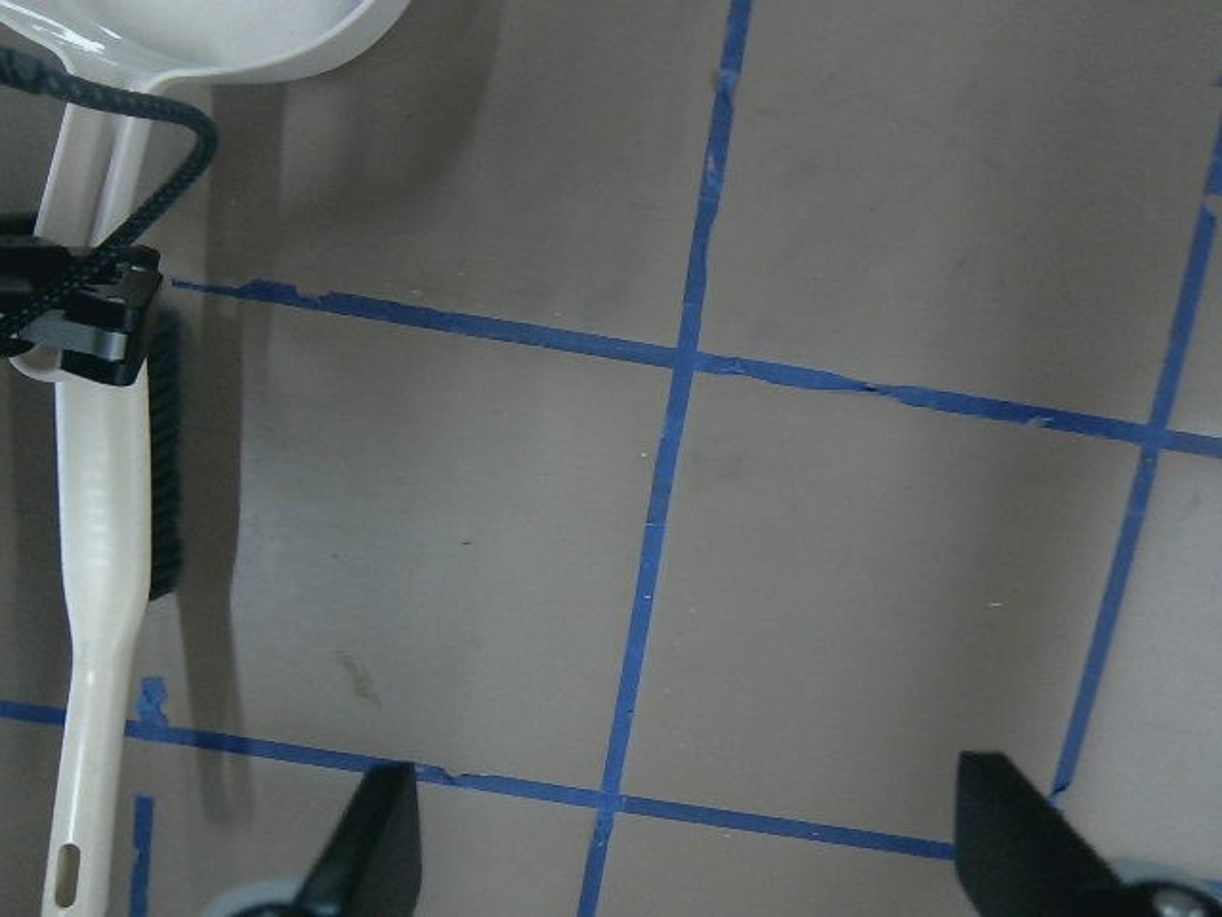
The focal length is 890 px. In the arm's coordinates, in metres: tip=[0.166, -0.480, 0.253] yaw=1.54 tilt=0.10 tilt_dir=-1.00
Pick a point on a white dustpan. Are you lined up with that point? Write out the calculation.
White dustpan: pixel (142, 46)
Going straight down, the gripper lands at: (687, 487)
Gap right in the image ~ -0.234 m
Gap up in the image ~ 0.201 m
Image right, in the arm's axes = (cos(yaw), sin(yaw)) = (cos(1.54), sin(1.54)) = (0.031, 1.000)
Image up, in the arm's axes = (-sin(yaw), cos(yaw)) = (-1.000, 0.031)
Move = gap right * image right + gap up * image up = -0.234 * (0.031, 1.000) + 0.201 * (-1.000, 0.031) = (-0.208, -0.228) m
New position = tip + move = (0.166, -0.480) + (-0.208, -0.228) = (-0.042, -0.708) m
Distance to move = sqrt((-0.208)**2 + (-0.228)**2) = 0.309 m
Lined up (within 0.02 m)? 0.309 >= 0.02, so no
